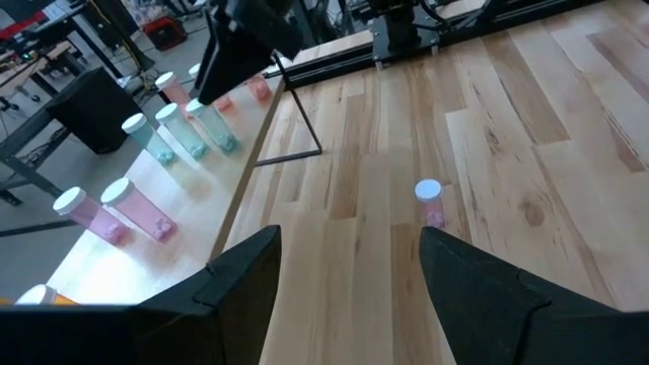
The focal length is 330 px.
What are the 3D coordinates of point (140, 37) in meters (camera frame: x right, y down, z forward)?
(-2.458, -1.954, 4.290)

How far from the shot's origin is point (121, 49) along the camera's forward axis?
3955 mm

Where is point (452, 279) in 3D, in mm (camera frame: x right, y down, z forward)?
(33, 24, 85)

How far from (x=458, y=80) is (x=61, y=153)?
4.17 m

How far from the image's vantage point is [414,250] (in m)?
0.37

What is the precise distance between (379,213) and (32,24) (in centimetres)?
447.5

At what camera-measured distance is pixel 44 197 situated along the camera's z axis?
2.87 meters

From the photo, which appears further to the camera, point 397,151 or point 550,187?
point 397,151

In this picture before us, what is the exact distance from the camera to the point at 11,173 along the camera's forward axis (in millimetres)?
3096

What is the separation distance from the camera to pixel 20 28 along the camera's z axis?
320.6cm

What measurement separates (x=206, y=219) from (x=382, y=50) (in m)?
0.52

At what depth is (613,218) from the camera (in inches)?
12.53

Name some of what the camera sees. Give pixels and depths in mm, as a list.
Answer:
- pink bottle (430, 201): 340 mm

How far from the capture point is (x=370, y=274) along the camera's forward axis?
37.3 cm

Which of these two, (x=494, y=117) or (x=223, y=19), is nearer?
(x=223, y=19)

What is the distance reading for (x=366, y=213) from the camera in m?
0.43

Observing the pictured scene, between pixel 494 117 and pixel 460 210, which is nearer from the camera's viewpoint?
pixel 460 210

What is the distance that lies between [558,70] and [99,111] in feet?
11.37
